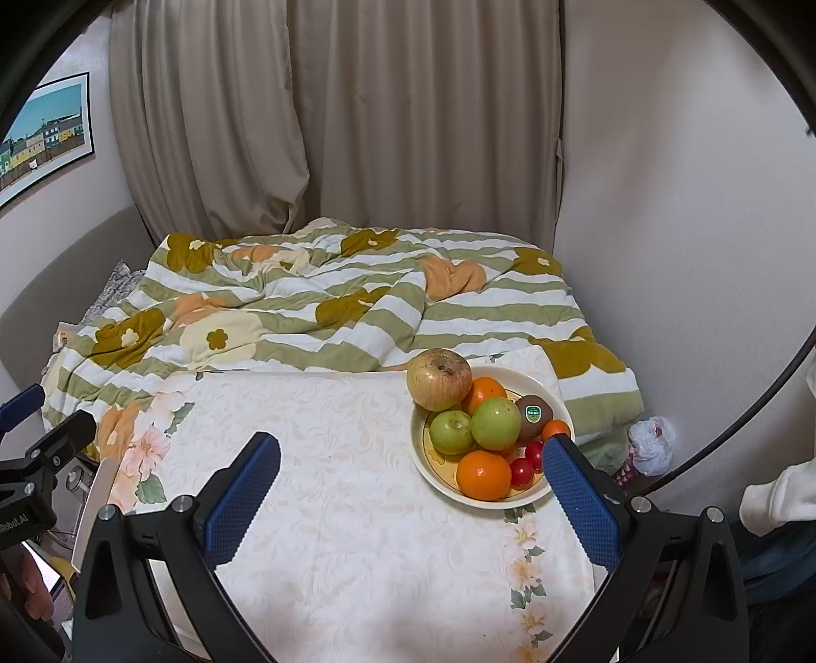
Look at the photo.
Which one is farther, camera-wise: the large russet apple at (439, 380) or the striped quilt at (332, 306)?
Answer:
the striped quilt
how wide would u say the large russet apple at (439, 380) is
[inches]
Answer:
2.8 in
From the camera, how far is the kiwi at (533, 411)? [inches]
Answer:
13.3 in
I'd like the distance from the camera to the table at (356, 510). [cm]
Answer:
30.5 cm
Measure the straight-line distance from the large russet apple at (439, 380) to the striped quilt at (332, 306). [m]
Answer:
0.586 m
